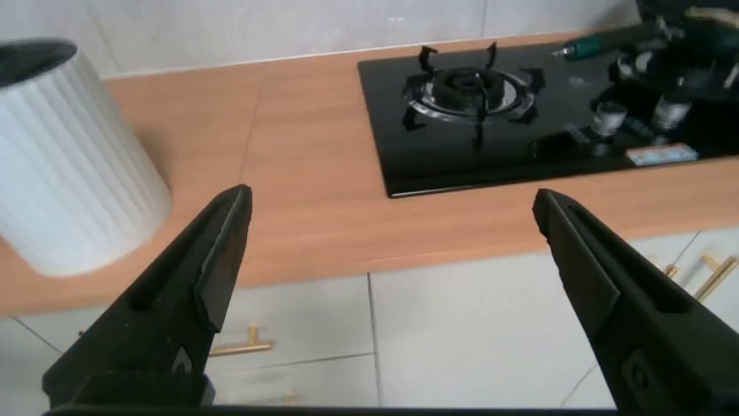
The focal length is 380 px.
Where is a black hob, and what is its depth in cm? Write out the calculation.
Pixel: (491, 117)
Opposite edges: (372, 127), (671, 91)
Span in the image = √((671 - 372)² + (127 - 91)²) = 301 px
Real span ≈ 44.4 cm
Depth = focal length × real span / span in the image = 380 × 44.4 / 301 = 56.1 cm
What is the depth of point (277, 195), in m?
0.477
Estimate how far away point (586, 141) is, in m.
0.541
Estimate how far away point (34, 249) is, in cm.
38.0
